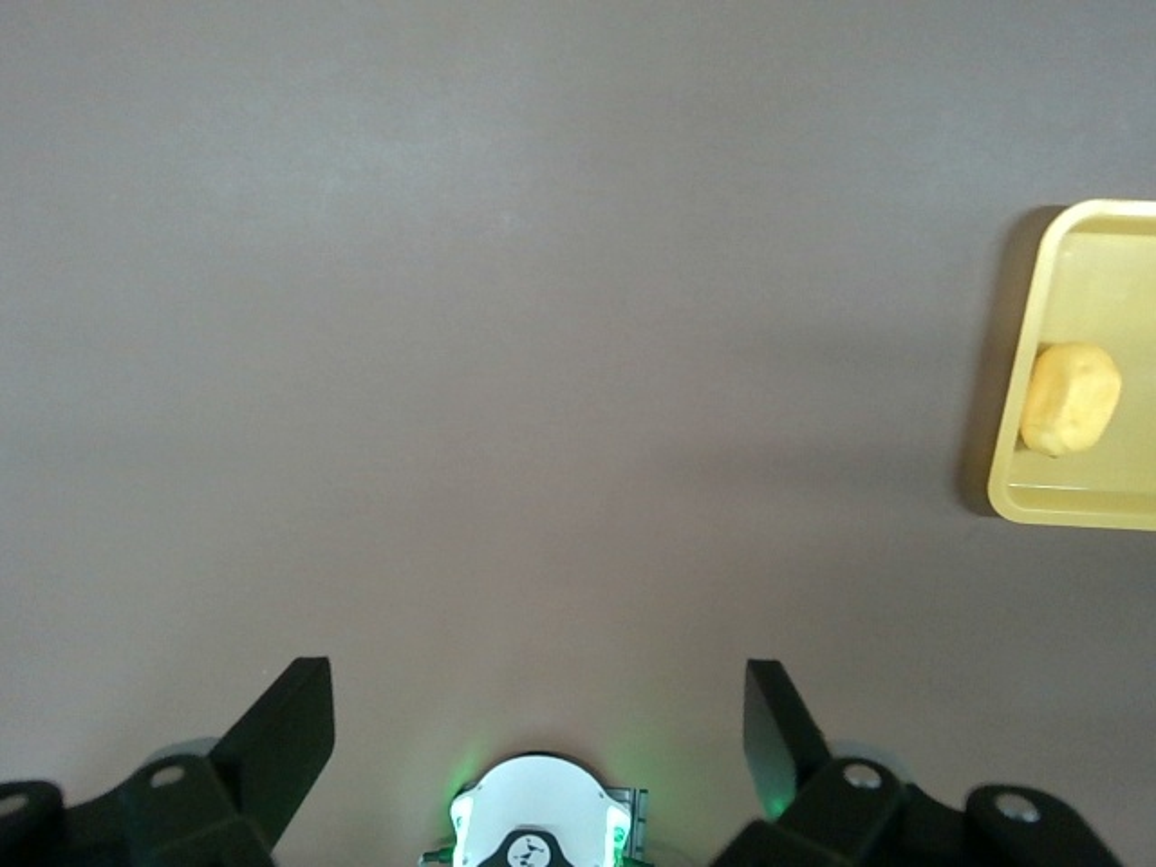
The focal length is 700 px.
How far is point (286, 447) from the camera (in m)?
0.62
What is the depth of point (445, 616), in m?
0.66
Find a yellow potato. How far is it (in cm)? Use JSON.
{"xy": [1073, 389], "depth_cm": 54.4}
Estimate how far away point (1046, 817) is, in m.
0.09
